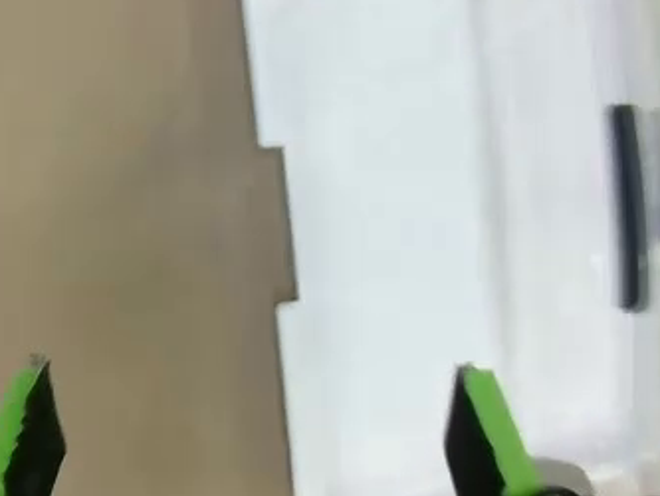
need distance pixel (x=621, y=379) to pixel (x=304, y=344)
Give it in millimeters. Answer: 267
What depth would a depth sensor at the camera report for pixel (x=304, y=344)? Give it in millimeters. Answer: 465
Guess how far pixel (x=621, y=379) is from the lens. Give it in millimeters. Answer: 539
